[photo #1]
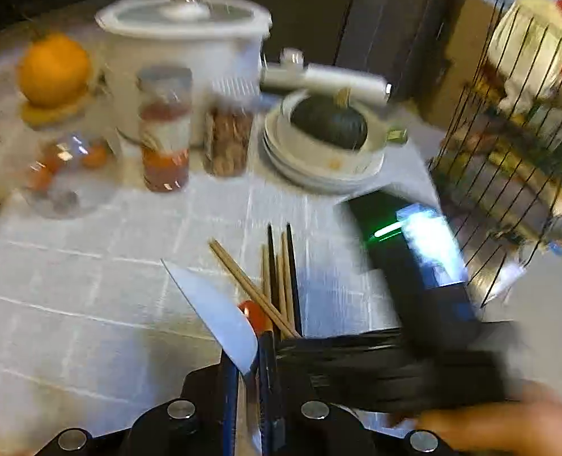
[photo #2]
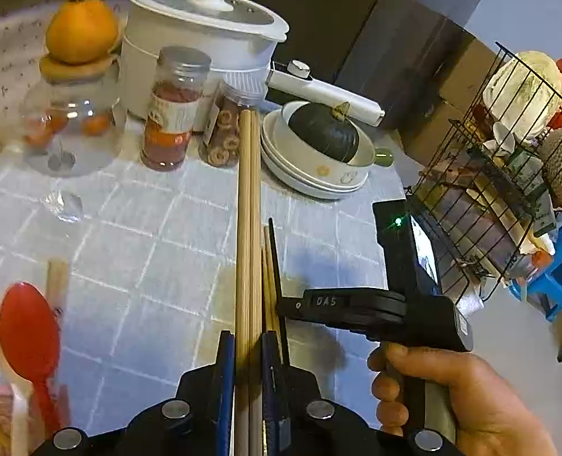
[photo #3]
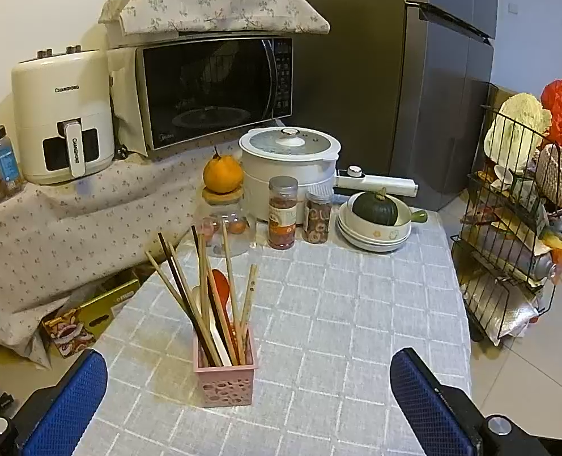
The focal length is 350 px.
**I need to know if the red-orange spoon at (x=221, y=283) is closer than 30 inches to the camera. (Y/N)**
Y

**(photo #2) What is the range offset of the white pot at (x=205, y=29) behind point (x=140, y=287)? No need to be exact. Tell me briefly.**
Approximately 2 inches.

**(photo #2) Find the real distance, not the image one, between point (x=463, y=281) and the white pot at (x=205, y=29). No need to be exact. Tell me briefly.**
roughly 25 inches

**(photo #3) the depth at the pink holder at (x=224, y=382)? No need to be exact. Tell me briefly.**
16 inches, roughly.

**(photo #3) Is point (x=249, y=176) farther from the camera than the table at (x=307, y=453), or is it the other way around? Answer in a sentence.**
Point (x=249, y=176) lies farther out.

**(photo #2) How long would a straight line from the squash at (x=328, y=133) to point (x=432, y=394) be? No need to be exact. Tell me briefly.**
Roughly 13 inches.

